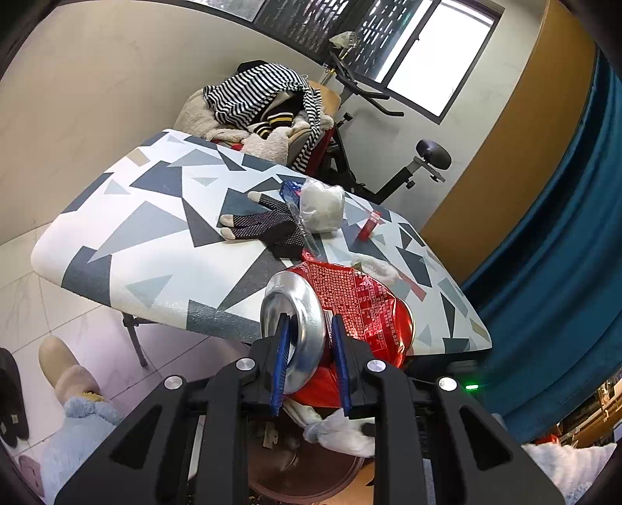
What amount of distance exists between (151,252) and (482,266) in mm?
1008

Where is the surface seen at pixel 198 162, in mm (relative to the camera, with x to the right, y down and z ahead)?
(-267, -230, 497)

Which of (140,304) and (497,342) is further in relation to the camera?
(497,342)

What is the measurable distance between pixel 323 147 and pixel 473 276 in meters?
0.896

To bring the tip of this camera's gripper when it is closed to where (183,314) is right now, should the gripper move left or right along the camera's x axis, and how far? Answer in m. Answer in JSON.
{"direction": "left", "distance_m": 0.142}

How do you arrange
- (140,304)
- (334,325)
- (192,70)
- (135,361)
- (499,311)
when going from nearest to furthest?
1. (334,325)
2. (140,304)
3. (135,361)
4. (499,311)
5. (192,70)

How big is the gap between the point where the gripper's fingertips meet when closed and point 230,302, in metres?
0.179

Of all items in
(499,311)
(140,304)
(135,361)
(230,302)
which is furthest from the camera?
(499,311)

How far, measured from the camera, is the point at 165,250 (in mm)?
284

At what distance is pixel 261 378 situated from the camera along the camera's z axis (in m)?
0.073

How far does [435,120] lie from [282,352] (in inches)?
64.12

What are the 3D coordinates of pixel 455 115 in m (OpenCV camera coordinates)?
(0.889, -0.865, 1.060)

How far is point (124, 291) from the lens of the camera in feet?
0.704

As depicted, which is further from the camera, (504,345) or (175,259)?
(504,345)

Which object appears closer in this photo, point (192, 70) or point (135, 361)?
point (135, 361)

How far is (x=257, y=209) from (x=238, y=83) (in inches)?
30.19

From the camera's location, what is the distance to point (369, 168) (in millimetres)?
1460

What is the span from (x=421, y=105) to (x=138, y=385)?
6.669 ft

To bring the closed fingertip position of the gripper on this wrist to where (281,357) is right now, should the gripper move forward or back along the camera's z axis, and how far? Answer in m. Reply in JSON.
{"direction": "back", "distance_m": 0.046}

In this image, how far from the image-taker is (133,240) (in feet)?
0.873

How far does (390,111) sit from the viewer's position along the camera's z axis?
1250mm

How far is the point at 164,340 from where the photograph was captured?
62.6 centimetres

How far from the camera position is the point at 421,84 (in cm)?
119.0

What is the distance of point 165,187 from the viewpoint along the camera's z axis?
0.377 meters

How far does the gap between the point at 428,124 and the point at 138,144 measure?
1.594m

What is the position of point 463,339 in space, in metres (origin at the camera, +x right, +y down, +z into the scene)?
(0.355, 0.186, 0.446)

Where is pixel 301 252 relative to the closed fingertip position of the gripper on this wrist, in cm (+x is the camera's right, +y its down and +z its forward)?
(-1.4, -4.5, 26.9)
